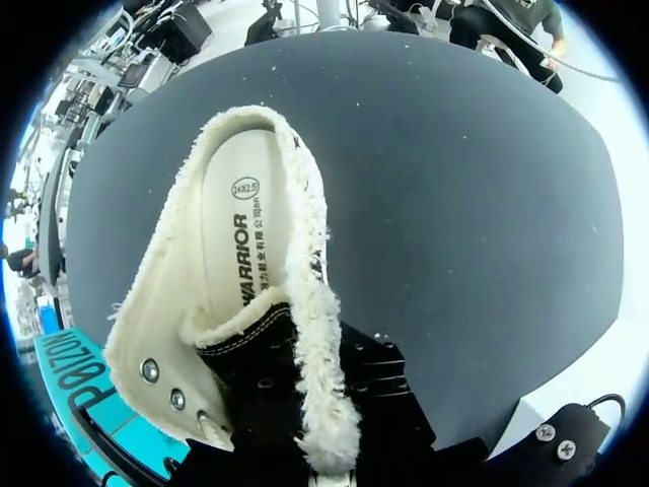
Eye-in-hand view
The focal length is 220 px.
Has the point at 512,211 got more than 7.8 centimeters of space between it and the camera?
A) Yes B) No
A)
How far is the point at 387,142 from where the picture was taken?
A) 4.3 centimeters B) 12.6 centimeters C) 21.5 centimeters D) 7.4 centimeters
B)
Does the gap between the lens and the point at 486,287 exceed 20 centimeters?
A) Yes B) No
B)
I'd like the distance from the camera to the point at 450,209.
A) 19.6 centimeters B) 7.9 centimeters C) 12.4 centimeters D) 5.0 centimeters
C)
how far away is the point at 266,187 from the camera in this shot
A) 9.9 centimeters B) 19.6 centimeters
A)
camera to the point at 467,91 distance pls
A) 23.6 centimeters B) 45.8 centimeters C) 12.2 centimeters
C)
